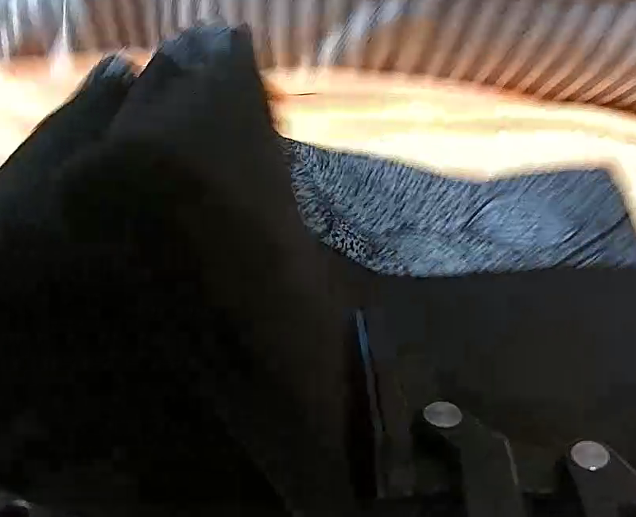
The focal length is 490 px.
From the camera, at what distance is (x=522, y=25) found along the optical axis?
17.5 centimetres

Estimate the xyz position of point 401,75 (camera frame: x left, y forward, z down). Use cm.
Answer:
(-4.0, 21.7, -8.6)

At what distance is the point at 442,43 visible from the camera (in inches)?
7.63

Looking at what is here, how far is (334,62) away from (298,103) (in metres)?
0.036

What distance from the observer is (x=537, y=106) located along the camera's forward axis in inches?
8.97

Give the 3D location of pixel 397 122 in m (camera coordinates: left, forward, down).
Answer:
(-0.041, 0.242, -0.069)

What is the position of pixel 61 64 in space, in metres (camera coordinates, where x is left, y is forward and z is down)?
(0.143, 0.229, -0.103)

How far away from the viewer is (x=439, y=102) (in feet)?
0.756

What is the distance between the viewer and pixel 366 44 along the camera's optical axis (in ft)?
0.667

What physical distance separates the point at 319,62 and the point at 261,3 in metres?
0.041

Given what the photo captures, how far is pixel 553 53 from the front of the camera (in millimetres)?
184

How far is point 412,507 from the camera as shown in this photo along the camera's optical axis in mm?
70

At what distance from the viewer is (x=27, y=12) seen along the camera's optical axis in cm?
20.5

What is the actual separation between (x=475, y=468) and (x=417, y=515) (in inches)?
0.46

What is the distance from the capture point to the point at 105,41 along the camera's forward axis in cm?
22.2
